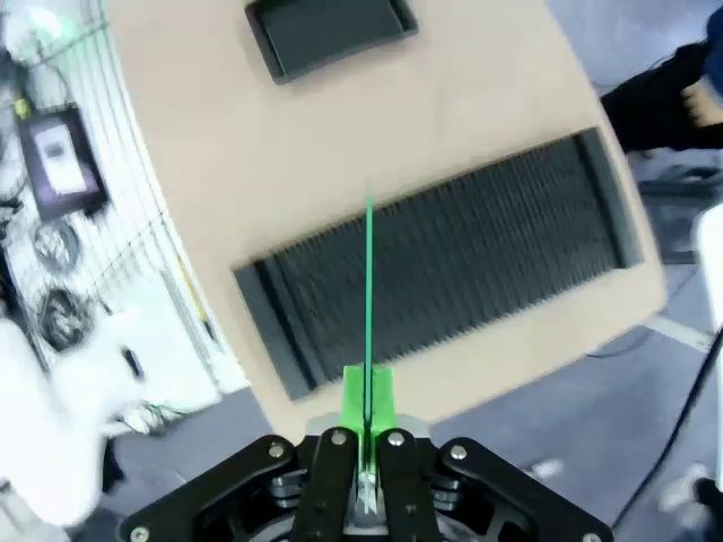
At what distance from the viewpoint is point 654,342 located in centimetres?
135.5

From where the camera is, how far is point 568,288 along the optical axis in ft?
1.506

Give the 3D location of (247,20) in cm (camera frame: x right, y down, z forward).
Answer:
(-14.6, -33.5, 43.2)

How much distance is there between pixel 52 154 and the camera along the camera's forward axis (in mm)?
564

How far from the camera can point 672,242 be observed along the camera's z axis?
49.38 inches

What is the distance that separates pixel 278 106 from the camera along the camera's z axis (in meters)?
0.477

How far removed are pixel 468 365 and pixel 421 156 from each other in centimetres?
26.9

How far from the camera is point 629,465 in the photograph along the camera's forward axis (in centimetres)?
142.1

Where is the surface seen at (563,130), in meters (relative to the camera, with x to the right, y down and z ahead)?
(0.263, -0.196, 0.457)

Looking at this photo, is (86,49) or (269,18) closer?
(269,18)

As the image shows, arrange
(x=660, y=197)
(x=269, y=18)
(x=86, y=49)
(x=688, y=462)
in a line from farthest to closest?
1. (x=688, y=462)
2. (x=660, y=197)
3. (x=86, y=49)
4. (x=269, y=18)

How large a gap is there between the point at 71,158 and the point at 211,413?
122.7 centimetres

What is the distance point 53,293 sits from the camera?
2.198ft

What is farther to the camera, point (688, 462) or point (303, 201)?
point (688, 462)

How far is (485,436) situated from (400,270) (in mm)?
1236

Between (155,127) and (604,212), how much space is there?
609mm

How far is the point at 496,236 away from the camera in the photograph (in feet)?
1.506

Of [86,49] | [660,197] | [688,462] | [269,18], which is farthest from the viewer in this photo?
[688,462]

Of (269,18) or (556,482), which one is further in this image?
(556,482)

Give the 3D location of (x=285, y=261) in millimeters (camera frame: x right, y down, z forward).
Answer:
(-91, -23, 478)

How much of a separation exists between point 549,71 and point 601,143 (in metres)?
0.125

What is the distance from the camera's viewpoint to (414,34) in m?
0.426

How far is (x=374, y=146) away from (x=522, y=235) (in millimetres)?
210
